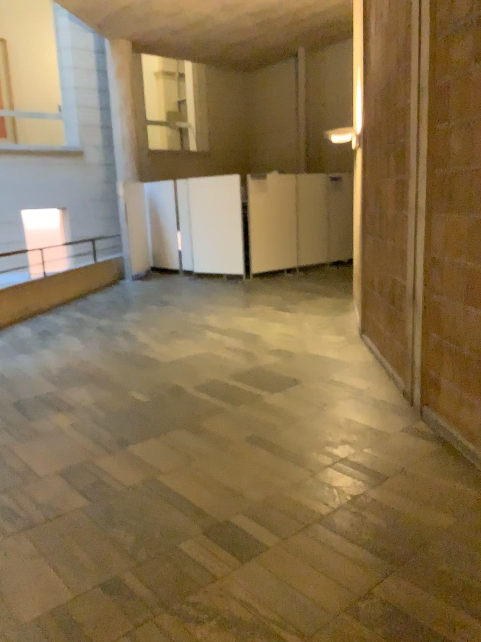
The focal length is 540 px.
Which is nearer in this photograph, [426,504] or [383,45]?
[426,504]

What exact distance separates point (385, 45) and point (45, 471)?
3631 mm

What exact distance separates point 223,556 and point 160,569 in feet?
0.86

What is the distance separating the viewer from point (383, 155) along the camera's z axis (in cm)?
414

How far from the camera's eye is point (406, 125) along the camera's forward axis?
357 centimetres

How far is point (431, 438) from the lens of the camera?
324 cm

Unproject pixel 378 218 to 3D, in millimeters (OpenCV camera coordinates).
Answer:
(1138, -784, 4402)

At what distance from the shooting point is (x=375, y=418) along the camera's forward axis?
3.54m

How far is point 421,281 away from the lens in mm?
3455

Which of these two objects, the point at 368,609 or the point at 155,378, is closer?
the point at 368,609

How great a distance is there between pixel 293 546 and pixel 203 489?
65 cm

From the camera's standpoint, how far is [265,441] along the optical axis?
329cm

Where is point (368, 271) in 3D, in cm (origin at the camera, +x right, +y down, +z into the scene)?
(116, -39, 486)

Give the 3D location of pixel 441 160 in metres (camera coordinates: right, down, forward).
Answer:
(1.17, -0.89, 3.12)

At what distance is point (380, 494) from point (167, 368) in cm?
248

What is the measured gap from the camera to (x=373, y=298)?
4.76 m

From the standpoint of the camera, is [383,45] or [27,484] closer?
[27,484]

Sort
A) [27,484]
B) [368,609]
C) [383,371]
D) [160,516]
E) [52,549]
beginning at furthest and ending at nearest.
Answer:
1. [383,371]
2. [27,484]
3. [160,516]
4. [52,549]
5. [368,609]

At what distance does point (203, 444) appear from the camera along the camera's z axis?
3291 millimetres

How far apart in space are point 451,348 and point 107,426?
2234mm

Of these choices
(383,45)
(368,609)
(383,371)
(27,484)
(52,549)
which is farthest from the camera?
(383,371)

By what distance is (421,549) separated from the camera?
7.34 ft

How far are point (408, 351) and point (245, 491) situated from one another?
5.34ft
